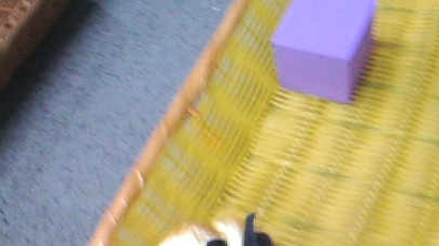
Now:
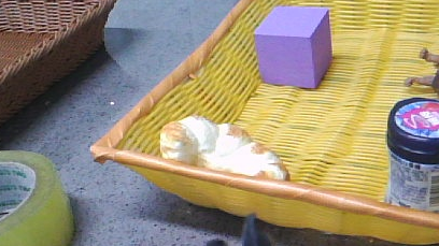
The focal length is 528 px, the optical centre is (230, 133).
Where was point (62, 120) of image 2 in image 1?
[35, 135]
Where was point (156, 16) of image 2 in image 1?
out of view
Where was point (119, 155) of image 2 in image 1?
out of view
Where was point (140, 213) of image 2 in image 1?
out of view
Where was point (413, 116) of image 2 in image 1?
out of view
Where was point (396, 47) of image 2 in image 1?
out of view
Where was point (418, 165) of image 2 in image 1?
out of view
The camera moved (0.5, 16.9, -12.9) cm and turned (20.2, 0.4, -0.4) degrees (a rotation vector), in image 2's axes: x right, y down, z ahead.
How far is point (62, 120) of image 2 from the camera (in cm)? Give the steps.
In image 1: (35, 135)
Lens distortion: small
Without the rotation = (35, 135) rotated by (-20.2, -0.4, 0.4) degrees = (17, 328)
Parallax in y = 328 - 120 = 208 px
Pixels from centre = 328 - 133 = 195 px
Depth = (focal length * move down - pixels from centre * move ahead) / parallax = (528 * 16.9 - 195 * (-12.9)) / 208 = (8923.2 - (-2515.5)) / 208 = 11438.7 / 208 = 55.0 cm
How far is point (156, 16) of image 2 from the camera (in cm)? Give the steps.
In image 1: out of view, so can't triangulate
Depth by eye: about 78.8 cm
